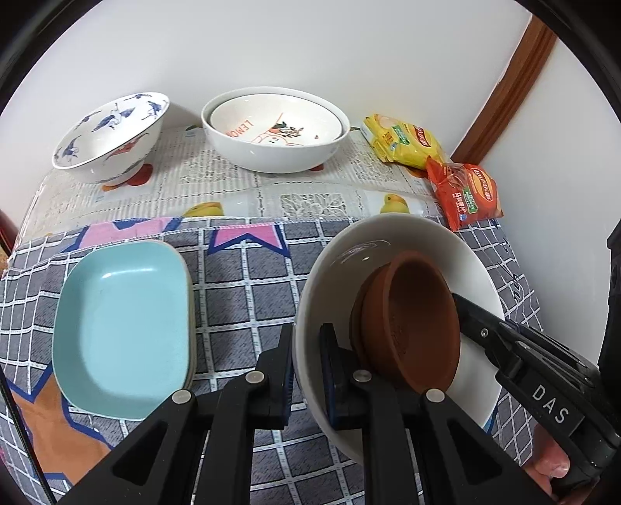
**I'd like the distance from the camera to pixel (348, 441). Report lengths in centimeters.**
About 6.5 centimeters

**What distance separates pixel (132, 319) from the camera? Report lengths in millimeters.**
About 162 millimeters

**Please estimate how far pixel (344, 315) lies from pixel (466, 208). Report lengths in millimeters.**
About 308 millimeters

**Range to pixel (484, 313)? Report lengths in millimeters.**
About 103 millimeters

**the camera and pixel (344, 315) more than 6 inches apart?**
No

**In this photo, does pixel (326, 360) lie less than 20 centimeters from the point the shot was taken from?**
Yes

